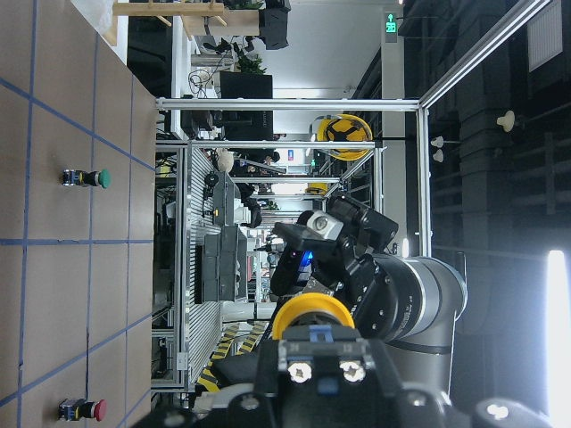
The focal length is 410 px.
Point [232, 375] — depth? No need to be exact. Tell me briefly.
Looks like 21 centimetres.
Tell me if point [347, 265] is beyond 20 centimetres from the camera. True or false?
True
Can you estimate how far point [492, 40] is from point [232, 375]? No need to be exact. Tell me briefly.
About 106 centimetres, straight-line.
Find which of point [115, 69] and point [183, 299] lies farther from the camera. Answer in a sentence.
I'd go with point [183, 299].
how about point [492, 40], is it farther than 60 centimetres from the camera
True or false?
True
What's the camera depth reading for point [12, 132]? No need to be exact. Tell me briefly.
Estimated at 65 centimetres.
If I'm looking through this camera, how far away is point [398, 407]? No need to be exact. Answer in a sentence.
Its depth is about 10 centimetres.
